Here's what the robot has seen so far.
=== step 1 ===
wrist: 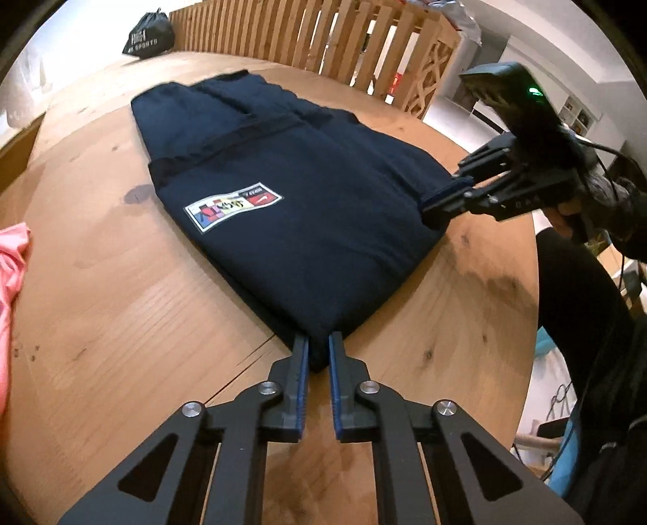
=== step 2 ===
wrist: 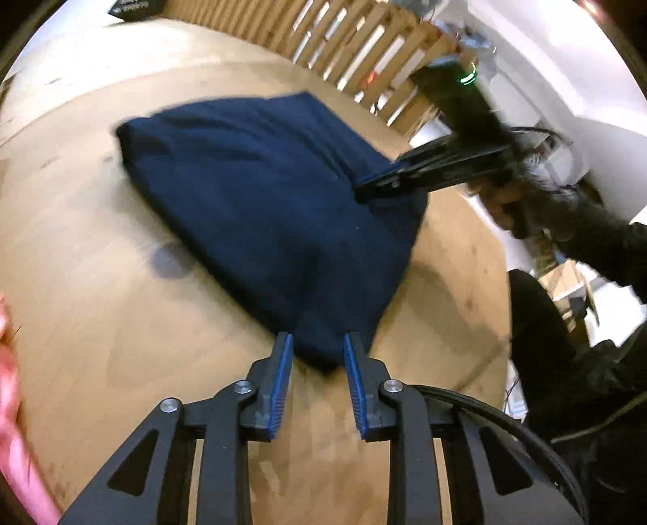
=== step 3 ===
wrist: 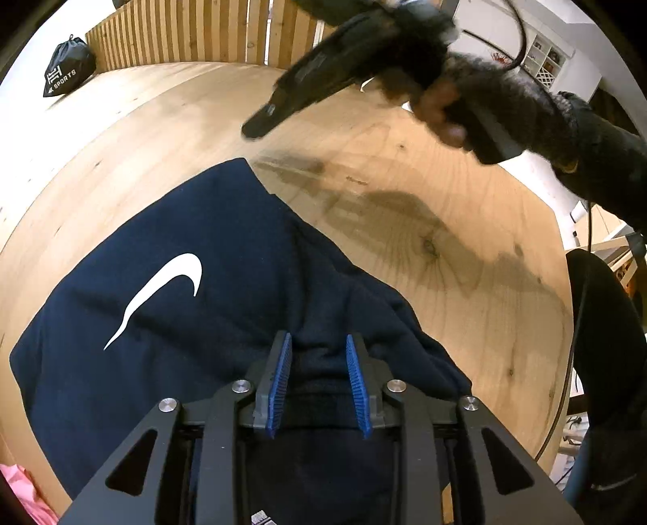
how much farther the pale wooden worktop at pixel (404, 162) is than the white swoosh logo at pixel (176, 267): 10 cm.
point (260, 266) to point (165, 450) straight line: 11 cm.
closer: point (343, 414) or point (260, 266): Point (343, 414).
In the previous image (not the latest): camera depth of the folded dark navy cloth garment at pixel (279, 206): 18 cm.
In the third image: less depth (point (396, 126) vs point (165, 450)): Point (165, 450).
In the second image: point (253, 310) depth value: 15 cm.
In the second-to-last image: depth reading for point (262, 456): 11 cm.
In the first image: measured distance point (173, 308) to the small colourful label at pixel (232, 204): 8 cm.
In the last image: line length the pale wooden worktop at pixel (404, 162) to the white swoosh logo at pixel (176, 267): 24 cm.
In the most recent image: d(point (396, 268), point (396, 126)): 22 cm.
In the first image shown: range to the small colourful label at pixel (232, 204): 16 cm.
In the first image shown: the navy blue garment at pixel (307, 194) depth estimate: 18 cm.
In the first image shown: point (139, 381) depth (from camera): 10 cm.
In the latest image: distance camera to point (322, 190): 20 cm.
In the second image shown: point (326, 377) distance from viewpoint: 15 cm.
